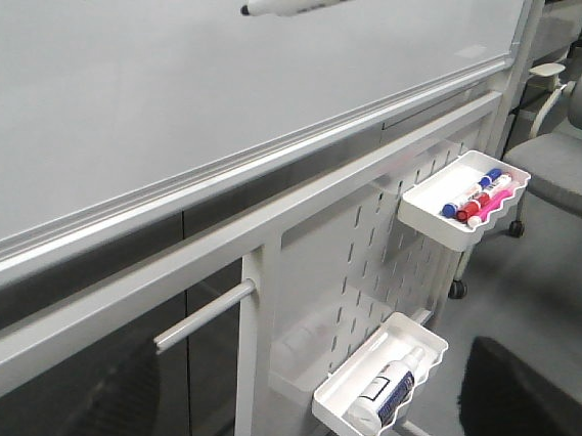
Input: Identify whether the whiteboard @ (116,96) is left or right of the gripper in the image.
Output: left
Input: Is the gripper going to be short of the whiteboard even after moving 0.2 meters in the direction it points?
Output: no
